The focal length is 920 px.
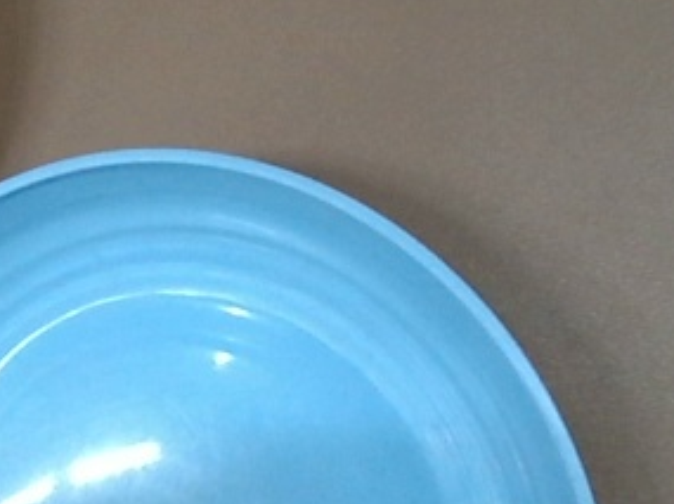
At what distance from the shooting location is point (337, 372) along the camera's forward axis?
206 mm

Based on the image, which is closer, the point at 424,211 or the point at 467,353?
the point at 467,353

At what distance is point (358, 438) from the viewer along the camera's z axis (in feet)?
0.669

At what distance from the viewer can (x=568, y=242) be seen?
0.207 meters

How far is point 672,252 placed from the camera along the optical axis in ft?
0.666

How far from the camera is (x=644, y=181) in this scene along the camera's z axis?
20.6cm

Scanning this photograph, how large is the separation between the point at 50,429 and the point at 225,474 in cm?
4.8

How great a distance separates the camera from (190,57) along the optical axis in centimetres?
23.1

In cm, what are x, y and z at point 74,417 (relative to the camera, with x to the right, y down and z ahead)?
(-6.5, 4.1, 22.0)

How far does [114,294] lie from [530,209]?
0.324ft

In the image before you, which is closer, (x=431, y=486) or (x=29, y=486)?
(x=431, y=486)

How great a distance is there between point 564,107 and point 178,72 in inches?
3.63

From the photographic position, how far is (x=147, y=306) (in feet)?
0.715

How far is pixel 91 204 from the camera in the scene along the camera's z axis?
0.693 ft

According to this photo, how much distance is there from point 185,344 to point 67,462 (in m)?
0.044

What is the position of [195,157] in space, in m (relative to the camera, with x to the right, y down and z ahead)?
(-0.031, -0.020, 0.198)

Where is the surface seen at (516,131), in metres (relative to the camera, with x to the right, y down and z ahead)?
(0.039, -0.026, 0.213)

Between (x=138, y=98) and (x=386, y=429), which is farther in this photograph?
(x=138, y=98)

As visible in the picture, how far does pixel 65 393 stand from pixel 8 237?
4.1cm

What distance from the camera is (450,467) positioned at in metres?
0.197

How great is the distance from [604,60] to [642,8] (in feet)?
0.043
